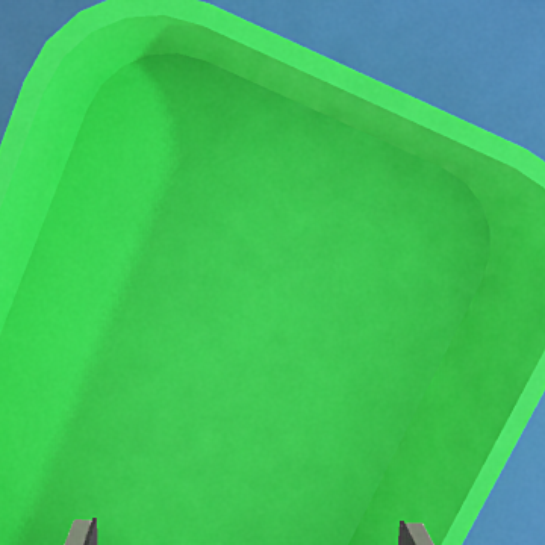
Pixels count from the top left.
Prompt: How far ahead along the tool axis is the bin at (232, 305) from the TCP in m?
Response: 0.117

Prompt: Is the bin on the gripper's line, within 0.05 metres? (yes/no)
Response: Yes

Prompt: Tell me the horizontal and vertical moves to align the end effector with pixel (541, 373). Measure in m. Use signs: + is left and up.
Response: -0.102, 0.026

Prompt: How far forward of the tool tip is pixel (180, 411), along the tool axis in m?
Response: 0.116

